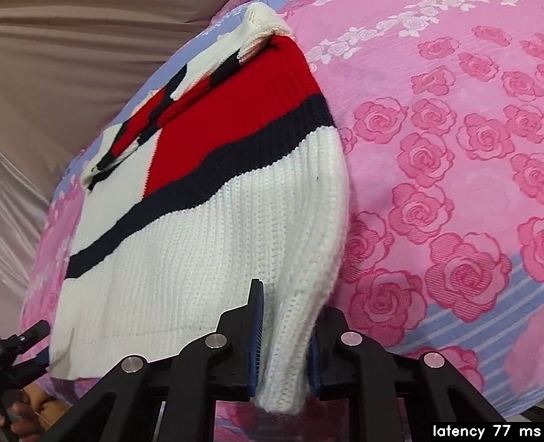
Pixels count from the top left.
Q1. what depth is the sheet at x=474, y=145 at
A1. 10.9 cm.

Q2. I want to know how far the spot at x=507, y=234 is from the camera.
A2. 8.4 cm.

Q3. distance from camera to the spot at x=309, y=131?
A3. 15.4 cm.

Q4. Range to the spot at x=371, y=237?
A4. 12.2 cm.

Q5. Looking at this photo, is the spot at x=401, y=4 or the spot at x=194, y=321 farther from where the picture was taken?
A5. The spot at x=401, y=4.

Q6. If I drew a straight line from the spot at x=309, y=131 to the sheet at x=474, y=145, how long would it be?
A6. 9.6 cm.

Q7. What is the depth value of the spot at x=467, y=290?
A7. 8.6 cm.

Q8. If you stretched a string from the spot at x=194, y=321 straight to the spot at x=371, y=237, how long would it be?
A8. 10.3 cm.

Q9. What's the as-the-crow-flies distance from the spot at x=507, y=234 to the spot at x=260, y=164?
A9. 14.1 cm.

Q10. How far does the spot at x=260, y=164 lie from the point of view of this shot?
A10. 16.5 cm.

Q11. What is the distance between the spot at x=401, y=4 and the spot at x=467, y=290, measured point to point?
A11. 30.8 cm.

